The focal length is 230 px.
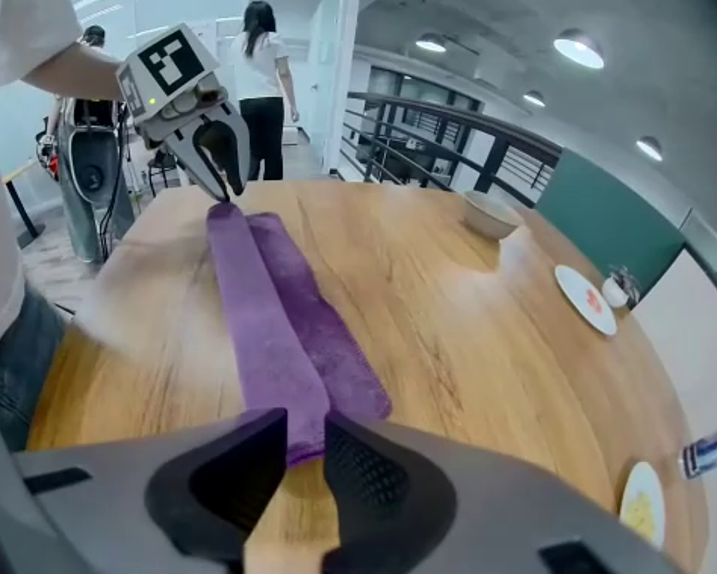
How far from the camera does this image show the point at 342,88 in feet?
6.622

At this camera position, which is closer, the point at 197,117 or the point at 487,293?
the point at 197,117

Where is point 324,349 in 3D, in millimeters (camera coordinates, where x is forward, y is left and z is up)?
(177, 27, -50)

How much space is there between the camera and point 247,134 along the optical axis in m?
0.233

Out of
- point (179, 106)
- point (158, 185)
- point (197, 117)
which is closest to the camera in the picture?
point (179, 106)

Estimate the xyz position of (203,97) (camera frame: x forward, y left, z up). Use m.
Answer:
(0.166, 0.152, 0.208)

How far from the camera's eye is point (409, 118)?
4.575 m

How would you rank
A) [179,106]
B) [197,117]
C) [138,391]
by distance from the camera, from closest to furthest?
[138,391] → [179,106] → [197,117]

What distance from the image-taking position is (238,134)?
8.78 inches

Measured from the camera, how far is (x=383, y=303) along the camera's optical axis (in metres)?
0.229

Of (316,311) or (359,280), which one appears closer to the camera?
(316,311)

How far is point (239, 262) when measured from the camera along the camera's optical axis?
0.695 feet

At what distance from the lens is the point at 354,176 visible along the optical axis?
8.224 feet

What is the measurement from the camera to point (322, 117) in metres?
2.422

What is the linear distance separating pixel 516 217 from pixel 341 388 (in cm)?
43.2

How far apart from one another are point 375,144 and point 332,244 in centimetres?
205.9

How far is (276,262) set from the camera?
234 millimetres

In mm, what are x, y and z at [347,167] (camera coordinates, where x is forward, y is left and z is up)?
(2737, 102, 1520)

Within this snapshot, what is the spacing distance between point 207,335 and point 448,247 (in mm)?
330

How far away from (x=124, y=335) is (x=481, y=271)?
0.424 metres

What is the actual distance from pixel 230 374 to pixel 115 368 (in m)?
0.106

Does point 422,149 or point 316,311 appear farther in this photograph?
point 422,149

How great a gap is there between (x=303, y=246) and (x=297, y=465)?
0.226m
